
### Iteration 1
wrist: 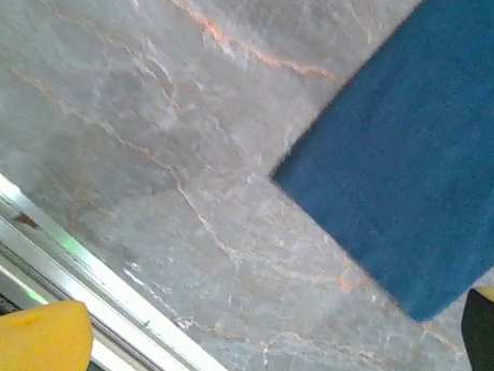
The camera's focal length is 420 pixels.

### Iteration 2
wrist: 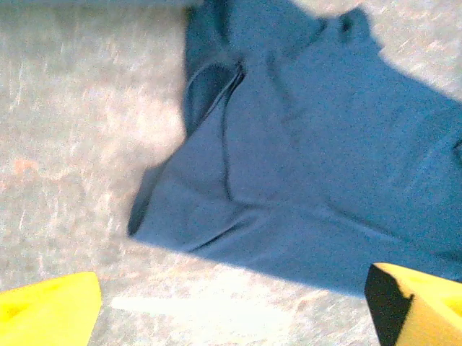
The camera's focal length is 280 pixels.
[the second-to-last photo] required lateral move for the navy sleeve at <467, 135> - right
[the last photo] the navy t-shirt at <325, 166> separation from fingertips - 12 inches
